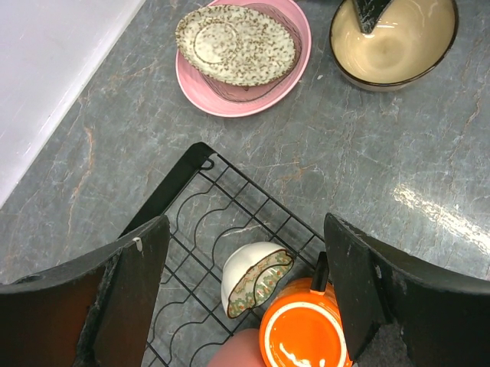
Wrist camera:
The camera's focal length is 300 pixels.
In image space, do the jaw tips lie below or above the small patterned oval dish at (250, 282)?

Above.

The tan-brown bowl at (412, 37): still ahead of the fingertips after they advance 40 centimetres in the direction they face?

Nope.

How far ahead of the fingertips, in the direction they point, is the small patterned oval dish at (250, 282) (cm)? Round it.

Approx. 6 centimetres.

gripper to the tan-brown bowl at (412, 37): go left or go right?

Right.

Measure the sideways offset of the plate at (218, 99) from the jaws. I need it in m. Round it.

0.04 metres to the left.

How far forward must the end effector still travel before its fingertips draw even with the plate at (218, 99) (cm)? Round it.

Approx. 28 centimetres.

